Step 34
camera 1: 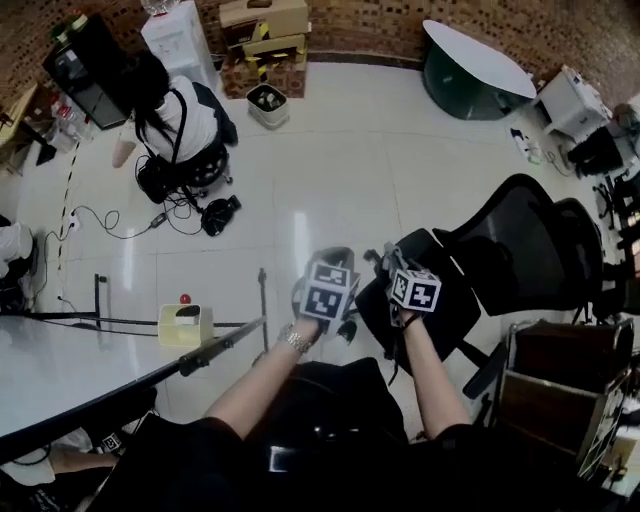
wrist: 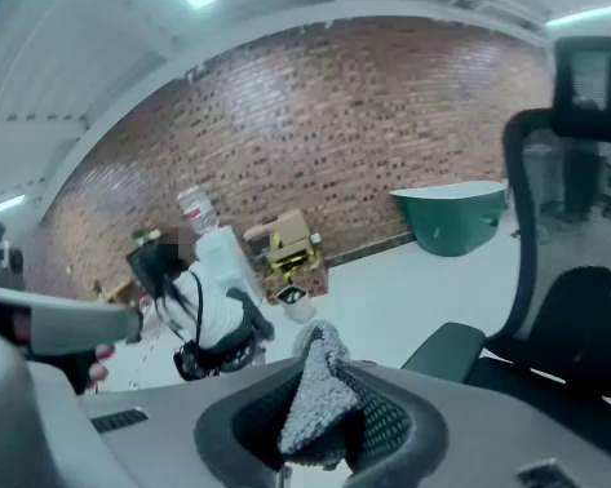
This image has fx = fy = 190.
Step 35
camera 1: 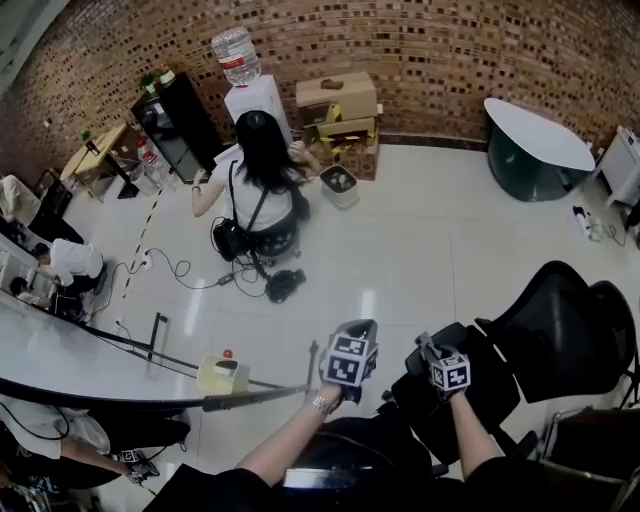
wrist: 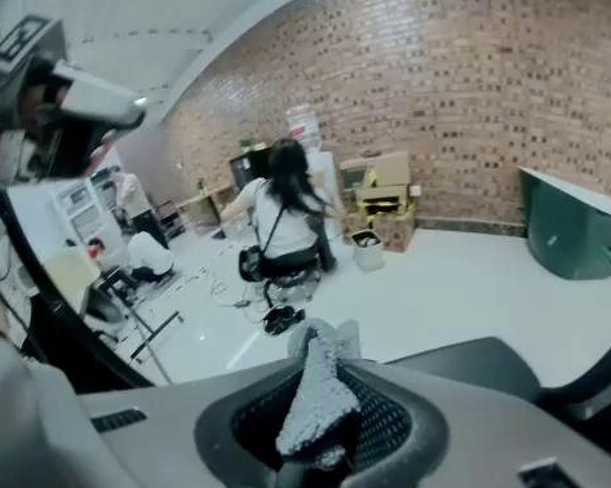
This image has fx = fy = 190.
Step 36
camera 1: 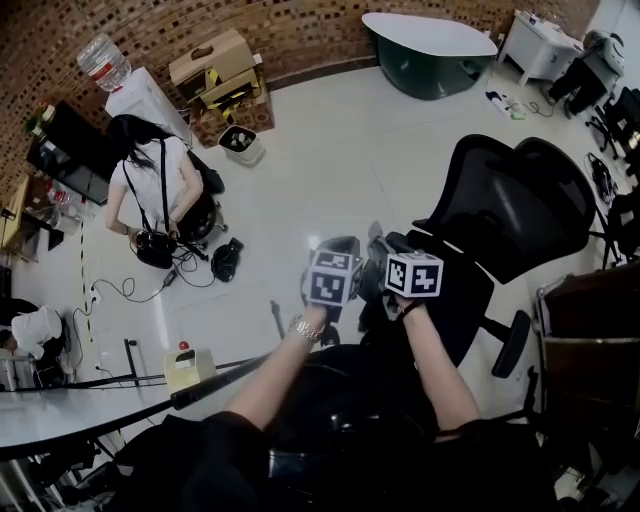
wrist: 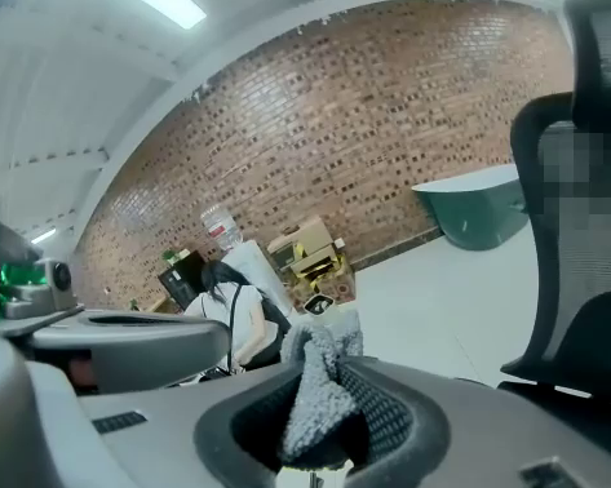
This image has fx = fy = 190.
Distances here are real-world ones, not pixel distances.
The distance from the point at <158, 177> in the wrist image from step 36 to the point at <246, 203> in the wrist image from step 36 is 1.19 m.
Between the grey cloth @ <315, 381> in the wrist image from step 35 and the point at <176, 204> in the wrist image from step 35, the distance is 5.68 m.
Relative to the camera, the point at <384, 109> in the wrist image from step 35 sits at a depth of 1.41 m.
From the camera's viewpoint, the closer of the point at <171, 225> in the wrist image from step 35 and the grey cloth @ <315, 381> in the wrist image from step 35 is the grey cloth @ <315, 381> in the wrist image from step 35.
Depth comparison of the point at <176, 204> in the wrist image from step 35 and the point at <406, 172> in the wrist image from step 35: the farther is the point at <176, 204> in the wrist image from step 35.
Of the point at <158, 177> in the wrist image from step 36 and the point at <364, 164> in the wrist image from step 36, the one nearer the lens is the point at <364, 164> in the wrist image from step 36.
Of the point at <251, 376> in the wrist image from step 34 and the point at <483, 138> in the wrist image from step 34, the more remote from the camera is the point at <483, 138> in the wrist image from step 34.
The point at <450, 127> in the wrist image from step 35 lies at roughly 1.18 m from the camera.
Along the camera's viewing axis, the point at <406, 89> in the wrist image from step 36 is 1.38 m out.
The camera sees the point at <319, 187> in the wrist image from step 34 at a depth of 1.82 m.
